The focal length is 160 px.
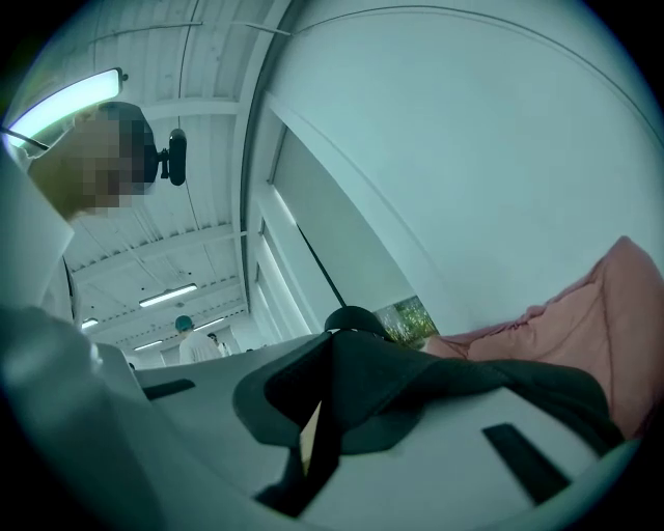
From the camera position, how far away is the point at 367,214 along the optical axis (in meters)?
0.51

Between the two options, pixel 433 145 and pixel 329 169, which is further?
pixel 329 169

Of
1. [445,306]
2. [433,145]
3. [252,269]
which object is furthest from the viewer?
[252,269]

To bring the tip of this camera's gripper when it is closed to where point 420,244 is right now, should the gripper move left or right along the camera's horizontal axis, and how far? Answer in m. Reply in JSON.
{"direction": "right", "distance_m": 0.261}

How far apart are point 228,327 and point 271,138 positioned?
4.53 m

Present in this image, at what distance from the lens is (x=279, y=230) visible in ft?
4.18

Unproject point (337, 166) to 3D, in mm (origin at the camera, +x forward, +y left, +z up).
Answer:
(557, -21, 364)

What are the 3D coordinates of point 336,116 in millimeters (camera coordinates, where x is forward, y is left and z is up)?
(496, -18, 572)

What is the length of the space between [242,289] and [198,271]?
130.9cm

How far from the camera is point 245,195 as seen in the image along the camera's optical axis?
1.72 m

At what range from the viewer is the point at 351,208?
2.793ft

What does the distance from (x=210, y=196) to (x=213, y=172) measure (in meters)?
0.34

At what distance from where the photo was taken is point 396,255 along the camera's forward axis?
18.38 inches

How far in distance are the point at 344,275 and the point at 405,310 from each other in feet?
1.47

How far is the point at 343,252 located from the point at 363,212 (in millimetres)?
500

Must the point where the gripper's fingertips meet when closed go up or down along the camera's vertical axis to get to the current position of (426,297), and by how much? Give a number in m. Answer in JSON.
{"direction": "down", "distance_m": 0.057}

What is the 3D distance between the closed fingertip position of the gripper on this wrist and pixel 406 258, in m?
0.41

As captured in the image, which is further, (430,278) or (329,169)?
(329,169)

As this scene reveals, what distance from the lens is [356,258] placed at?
93.5cm

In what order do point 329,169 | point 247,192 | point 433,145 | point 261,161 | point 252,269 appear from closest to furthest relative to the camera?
point 433,145
point 329,169
point 261,161
point 247,192
point 252,269

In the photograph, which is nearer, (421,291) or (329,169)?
(421,291)

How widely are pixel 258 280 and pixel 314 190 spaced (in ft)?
9.42

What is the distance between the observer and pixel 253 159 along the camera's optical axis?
4.110 feet

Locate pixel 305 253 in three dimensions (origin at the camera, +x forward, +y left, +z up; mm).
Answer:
(1263, 217, 53)

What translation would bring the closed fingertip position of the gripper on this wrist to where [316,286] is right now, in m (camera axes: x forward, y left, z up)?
(1.055, 0.107, -0.147)

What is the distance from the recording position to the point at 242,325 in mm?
3616

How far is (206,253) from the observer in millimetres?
2288
